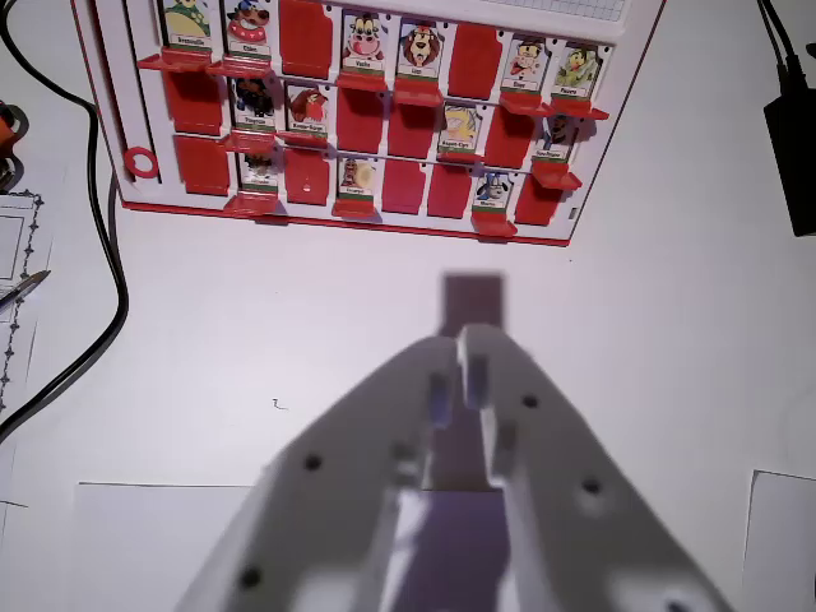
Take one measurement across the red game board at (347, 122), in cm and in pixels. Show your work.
Physical size ≈ 30.6 cm
Opposite edges: (103, 122), (613, 122)
Size in the image = 613 − 103 = 510 px
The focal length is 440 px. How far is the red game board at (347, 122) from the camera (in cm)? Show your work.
Depth = focal length × physical size ÷ size in the image = 440 × 30.6 ÷ 510 = 26.4 cm
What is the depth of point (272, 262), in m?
0.305
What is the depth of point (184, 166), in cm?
27.6
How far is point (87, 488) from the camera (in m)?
0.267
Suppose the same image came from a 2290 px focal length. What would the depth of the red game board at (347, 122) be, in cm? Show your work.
Depth = focal length × physical size ÷ size in the image = 2290 × 30.6 ÷ 510 = 137.4 cm
